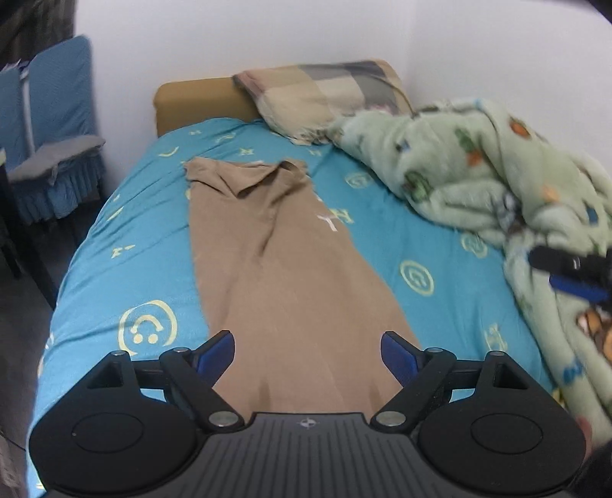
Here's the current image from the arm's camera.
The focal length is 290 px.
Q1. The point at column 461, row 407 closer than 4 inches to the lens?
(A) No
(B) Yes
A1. B

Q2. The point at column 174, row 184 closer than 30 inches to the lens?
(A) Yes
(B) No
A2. A

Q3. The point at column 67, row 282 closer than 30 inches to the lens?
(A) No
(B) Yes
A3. B

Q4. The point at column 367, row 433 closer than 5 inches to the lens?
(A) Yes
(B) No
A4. A

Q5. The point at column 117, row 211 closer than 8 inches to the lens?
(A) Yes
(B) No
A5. B

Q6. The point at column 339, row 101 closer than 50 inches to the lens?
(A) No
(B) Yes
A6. B

